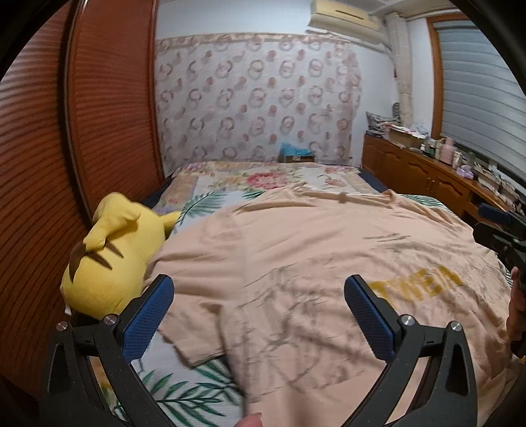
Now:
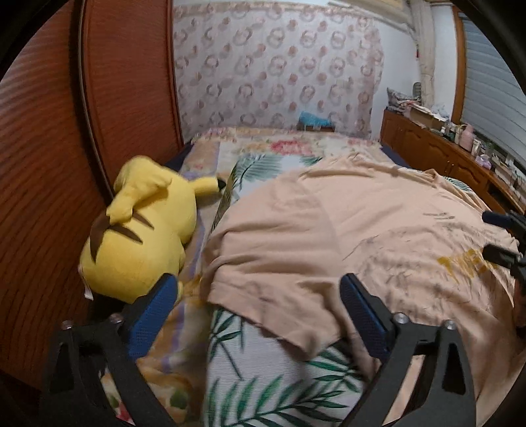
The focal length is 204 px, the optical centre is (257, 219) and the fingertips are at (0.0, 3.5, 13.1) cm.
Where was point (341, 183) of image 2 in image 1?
[276, 214]
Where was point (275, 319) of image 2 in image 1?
[172, 329]
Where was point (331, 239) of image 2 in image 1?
[241, 268]
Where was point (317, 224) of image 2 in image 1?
[233, 254]
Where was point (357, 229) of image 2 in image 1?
[273, 258]
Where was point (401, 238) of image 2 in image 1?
[324, 266]
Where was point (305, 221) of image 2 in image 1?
[222, 252]
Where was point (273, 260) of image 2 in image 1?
[186, 284]
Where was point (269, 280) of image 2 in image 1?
[177, 299]
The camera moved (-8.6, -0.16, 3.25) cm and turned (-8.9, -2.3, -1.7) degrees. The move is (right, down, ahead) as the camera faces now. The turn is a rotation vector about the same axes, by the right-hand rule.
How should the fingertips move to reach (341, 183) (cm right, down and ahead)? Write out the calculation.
Same point in image 1: (276, 214)
Lens distortion: too large to triangulate
Estimated depth ≈ 28.8 cm
Right of the camera ≈ 12.7 cm
Down from the camera ≈ -5.5 cm
From the fingertips = (right, down, depth) - fingertips = (12.7, -5.5, 28.8) - (0.0, 3.5, 13.1) = (12.7, -9.0, 15.7) cm
Between the fingers? no
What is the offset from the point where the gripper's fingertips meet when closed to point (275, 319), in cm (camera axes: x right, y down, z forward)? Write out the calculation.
Same point in image 1: (172, 329)
Lens distortion: too large to triangulate
Estimated depth ≈ 14.1 cm
Right of the camera ≈ 1.4 cm
Down from the camera ≈ 7.6 cm
From the fingertips = (right, down, depth) - fingertips = (1.4, 7.6, 14.1) - (0.0, 3.5, 13.1) = (1.4, 4.1, 1.0) cm
Between the fingers? no
